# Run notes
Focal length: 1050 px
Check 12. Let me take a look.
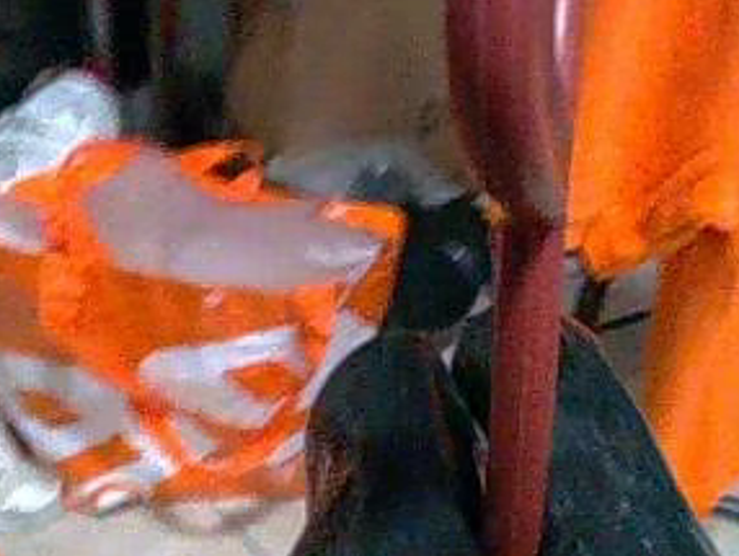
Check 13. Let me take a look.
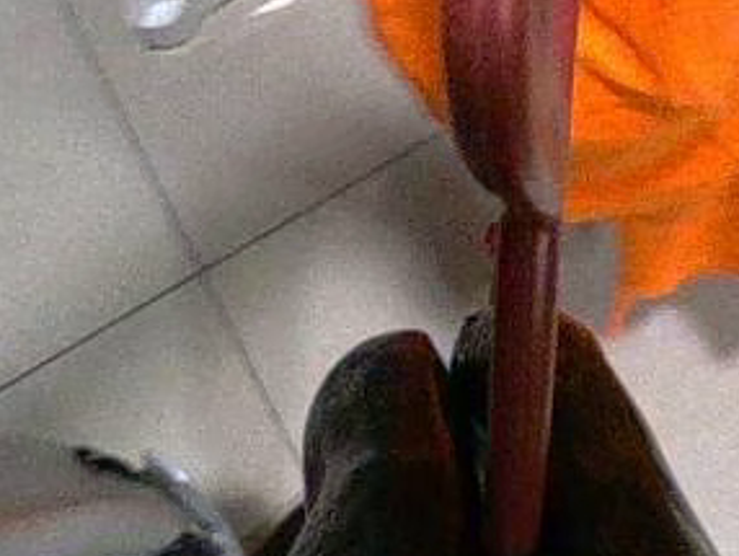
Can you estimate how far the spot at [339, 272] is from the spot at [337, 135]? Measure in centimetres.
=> ~12.2 centimeters.
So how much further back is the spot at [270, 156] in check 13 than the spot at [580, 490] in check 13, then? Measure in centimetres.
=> ~83.2 centimeters.
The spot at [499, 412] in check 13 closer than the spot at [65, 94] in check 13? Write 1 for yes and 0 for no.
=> 1
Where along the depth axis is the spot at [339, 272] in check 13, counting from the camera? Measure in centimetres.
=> ~85.1 centimeters.
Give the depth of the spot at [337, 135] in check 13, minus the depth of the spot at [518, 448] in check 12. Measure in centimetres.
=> 82.6 centimeters.
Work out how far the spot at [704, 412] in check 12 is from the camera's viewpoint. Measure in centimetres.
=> ~73.4 centimeters.
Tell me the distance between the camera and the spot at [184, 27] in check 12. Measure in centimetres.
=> ~98.4 centimeters.
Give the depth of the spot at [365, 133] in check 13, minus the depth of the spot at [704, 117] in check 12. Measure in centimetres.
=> 28.5 centimeters.
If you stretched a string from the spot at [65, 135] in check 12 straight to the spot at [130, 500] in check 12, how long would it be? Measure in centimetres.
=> ~37.7 centimeters.
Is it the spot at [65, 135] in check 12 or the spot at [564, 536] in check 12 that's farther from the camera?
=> The spot at [65, 135] in check 12.
